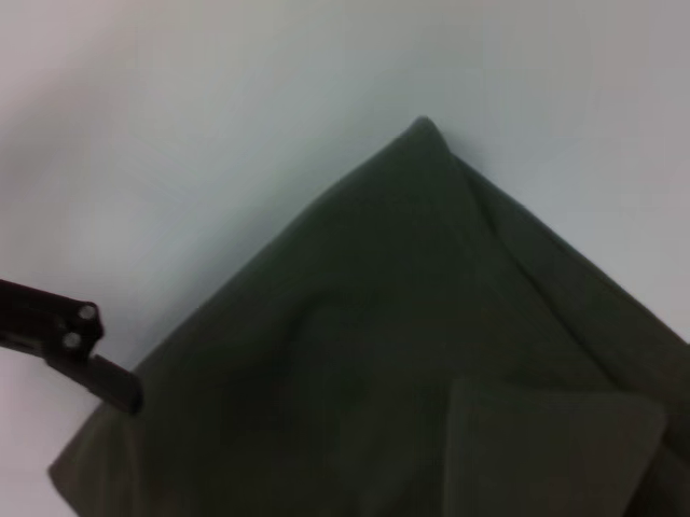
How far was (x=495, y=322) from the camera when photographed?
302mm

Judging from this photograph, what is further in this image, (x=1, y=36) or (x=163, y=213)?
(x=1, y=36)

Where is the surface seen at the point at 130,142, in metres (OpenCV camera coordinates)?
(-0.122, -0.065, 0.364)

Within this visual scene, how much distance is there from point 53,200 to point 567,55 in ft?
0.930

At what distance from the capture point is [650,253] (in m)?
0.298

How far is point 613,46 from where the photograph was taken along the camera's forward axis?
0.327 meters

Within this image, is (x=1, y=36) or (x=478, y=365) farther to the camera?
(x=1, y=36)

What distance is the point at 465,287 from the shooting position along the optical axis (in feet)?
1.013

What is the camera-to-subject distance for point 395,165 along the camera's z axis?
33.0 cm

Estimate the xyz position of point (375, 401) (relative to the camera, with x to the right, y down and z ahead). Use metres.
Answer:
(0.011, 0.065, 0.302)

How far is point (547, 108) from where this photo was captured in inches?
12.79

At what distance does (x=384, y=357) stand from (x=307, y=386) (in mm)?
39

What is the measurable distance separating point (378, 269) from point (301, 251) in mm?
40

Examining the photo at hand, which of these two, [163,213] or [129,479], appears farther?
[163,213]

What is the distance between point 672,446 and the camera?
0.276 m

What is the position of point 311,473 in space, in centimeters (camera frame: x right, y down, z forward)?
(-1.9, 9.8, 30.1)

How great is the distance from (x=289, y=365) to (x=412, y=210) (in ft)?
0.317

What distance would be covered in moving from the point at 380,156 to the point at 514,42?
3.57 inches

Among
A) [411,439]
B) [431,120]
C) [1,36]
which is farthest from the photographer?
[1,36]

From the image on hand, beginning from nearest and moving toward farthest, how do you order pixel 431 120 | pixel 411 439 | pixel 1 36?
pixel 411 439 < pixel 431 120 < pixel 1 36

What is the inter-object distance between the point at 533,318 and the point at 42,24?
13.13 inches

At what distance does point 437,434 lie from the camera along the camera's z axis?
0.293m

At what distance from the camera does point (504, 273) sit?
12.10 inches
